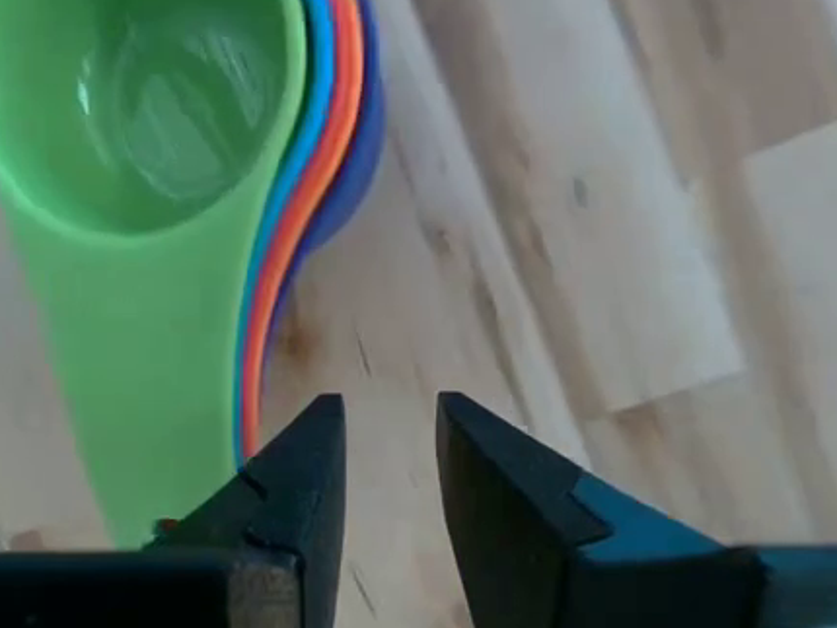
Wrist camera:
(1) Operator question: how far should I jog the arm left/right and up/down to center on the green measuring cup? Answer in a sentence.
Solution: To point right at the green measuring cup, I need to shift 54 millimetres left and 57 millimetres up.
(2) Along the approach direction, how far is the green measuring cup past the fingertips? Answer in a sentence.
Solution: For the fingertips to be even with the green measuring cup, the arm must advance 42 millimetres.
